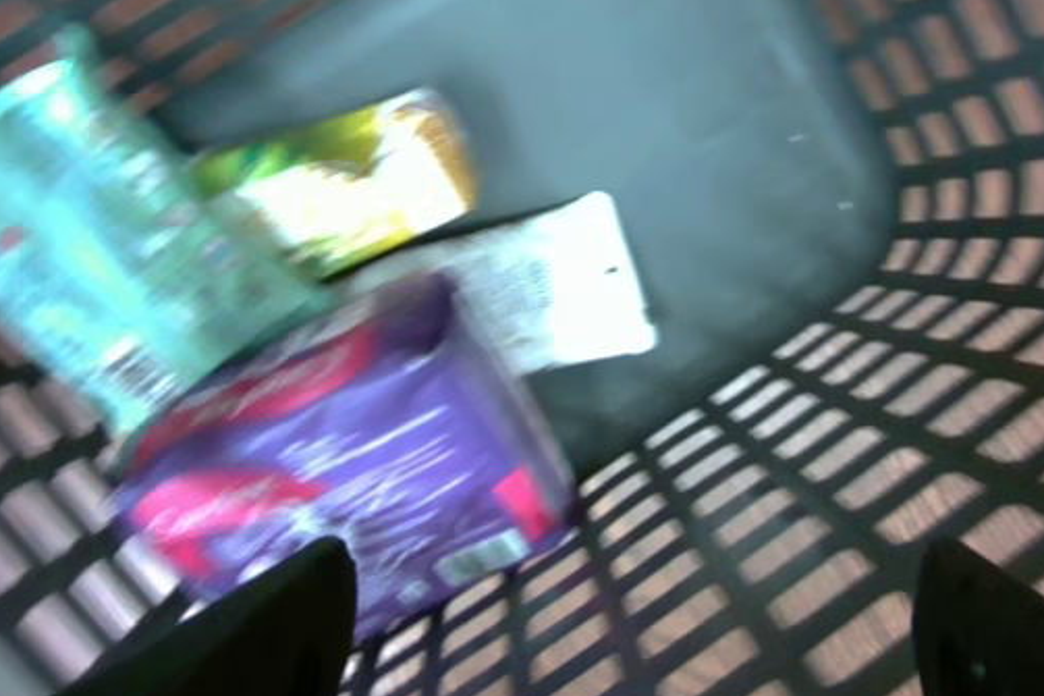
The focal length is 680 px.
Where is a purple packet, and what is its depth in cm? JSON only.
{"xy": [364, 437], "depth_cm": 21.4}
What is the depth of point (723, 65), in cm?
32.0
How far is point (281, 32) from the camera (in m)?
0.268
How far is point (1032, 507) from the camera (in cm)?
16.5
